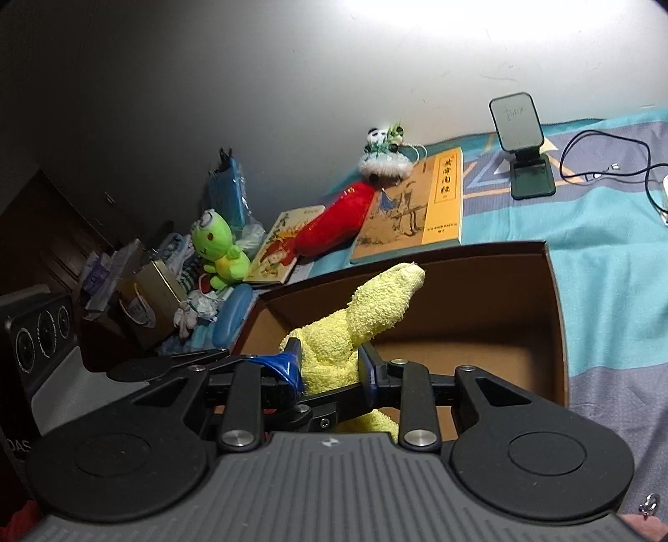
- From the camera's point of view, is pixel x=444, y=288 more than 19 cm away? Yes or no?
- yes
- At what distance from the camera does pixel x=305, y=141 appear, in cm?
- Roughly 65.3 cm from the viewpoint.
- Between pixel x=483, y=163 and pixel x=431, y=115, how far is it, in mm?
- roughly 129 mm
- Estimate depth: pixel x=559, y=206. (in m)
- Roughly 0.318 m.
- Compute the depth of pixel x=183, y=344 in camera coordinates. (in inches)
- 27.9 in from the camera.
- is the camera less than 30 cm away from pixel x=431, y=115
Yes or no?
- no
